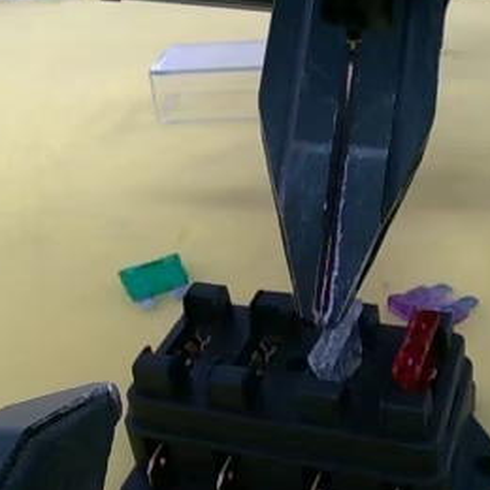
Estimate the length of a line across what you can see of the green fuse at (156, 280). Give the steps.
Actual span ≈ 1.9 cm
Opposite edges: (125, 289), (188, 271)
Span in pixels = sqrt((188 - 125)^2 + (289 - 271)^2) = 66 px
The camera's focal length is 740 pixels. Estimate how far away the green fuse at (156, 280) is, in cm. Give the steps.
Depth = focal length * actual span / span in pixels = 740 * 1.9 / 66 = 21.3 cm
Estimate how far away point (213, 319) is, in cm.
15.2
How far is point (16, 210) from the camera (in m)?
0.268
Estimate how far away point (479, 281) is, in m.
0.198
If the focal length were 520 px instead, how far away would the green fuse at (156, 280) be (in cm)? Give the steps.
Depth = focal length * actual span / span in pixels = 520 * 1.9 / 66 = 15.0 cm
